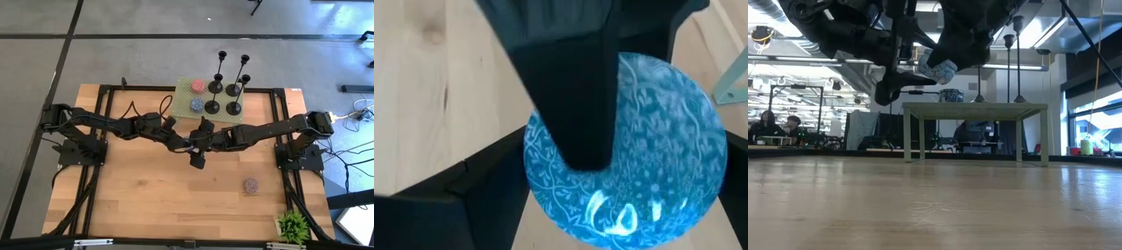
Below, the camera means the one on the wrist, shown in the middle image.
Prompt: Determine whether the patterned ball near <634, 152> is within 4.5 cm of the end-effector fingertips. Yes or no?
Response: Yes

